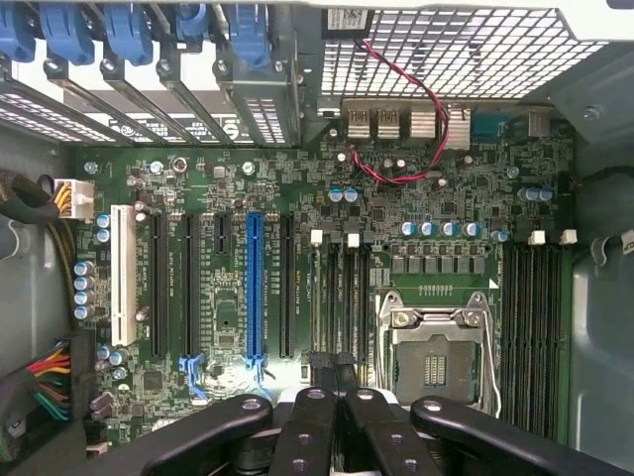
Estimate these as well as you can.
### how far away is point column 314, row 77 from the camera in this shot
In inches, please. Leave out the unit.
7.4

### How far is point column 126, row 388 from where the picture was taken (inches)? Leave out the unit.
10.0

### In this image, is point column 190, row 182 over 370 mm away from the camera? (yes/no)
No

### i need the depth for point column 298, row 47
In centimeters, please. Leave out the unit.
15.4

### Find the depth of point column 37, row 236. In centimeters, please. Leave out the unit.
22.6

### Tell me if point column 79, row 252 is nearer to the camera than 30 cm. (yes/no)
Yes

